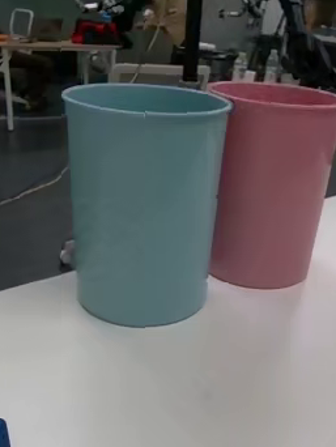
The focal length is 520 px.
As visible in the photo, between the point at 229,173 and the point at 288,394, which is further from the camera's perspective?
the point at 229,173

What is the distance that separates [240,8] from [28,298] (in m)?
8.825

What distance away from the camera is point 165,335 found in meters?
0.533

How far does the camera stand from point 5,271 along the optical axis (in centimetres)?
249.9

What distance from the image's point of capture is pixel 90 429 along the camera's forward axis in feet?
1.318

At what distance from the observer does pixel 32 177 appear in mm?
3837

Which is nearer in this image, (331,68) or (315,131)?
(315,131)

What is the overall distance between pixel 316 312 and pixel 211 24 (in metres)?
8.485

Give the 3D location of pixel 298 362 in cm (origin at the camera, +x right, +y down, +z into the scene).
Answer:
(13.1, 13.9, 49.4)

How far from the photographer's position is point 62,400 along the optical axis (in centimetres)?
43.3

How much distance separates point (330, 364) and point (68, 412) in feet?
0.843

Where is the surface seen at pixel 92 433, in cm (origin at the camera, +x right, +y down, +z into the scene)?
(-6.1, 16.8, 39.8)

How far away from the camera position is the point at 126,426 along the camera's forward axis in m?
0.405

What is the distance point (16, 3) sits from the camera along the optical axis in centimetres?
683.1

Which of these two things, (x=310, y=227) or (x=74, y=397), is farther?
(x=310, y=227)

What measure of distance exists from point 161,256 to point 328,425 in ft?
0.727

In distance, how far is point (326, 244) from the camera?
2.511 feet
